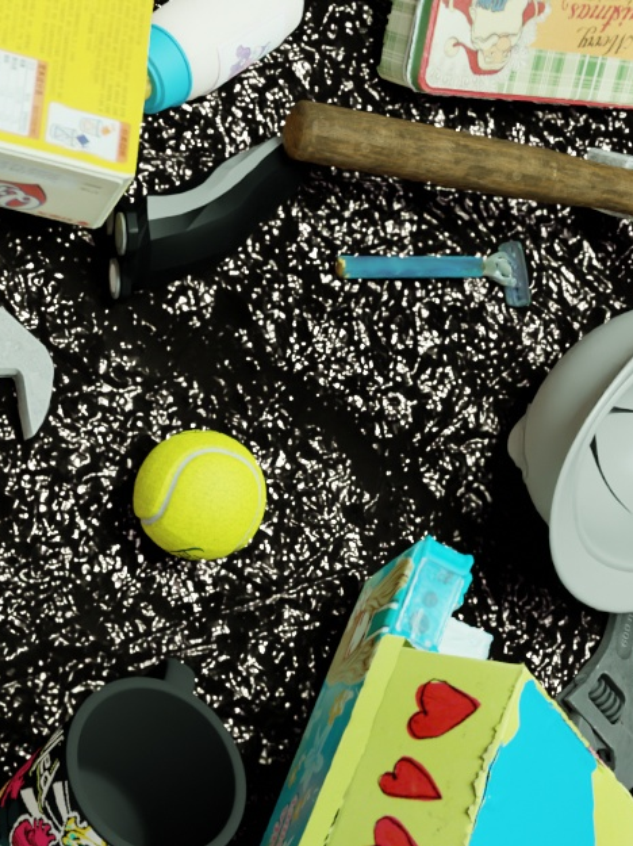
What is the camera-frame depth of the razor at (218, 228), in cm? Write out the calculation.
Edge pixels: (109, 262), (304, 172)
Real span across the line of sight ~ 11.5 cm
Span in the image = sqrt((304 - 109)**2 + (262 - 172)**2) = 215 px
Focal length ~ 1240 px
Distance = focal length * real span / span in the image = 1240 * 11.5 / 215 = 66.3 cm
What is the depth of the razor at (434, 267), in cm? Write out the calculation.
Edge pixels: (340, 276), (525, 260)
Real span across the line of sight ~ 11.2 cm
Span in the image = sqrt((525 - 340)**2 + (276 - 260)**2) = 186 px
Distance = focal length * real span / span in the image = 1240 * 11.2 / 186 = 74.7 cm
